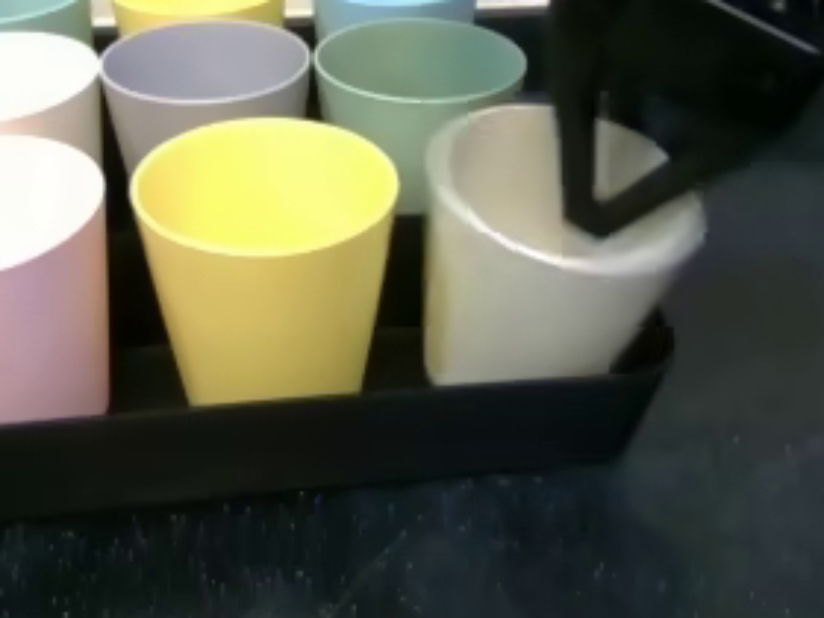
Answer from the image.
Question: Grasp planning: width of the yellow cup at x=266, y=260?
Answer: 6.4 centimetres

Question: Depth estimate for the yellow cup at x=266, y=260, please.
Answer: 24.2 centimetres

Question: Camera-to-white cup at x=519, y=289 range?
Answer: 26.1 centimetres

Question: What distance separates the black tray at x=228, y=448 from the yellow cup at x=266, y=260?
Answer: 6.2 centimetres

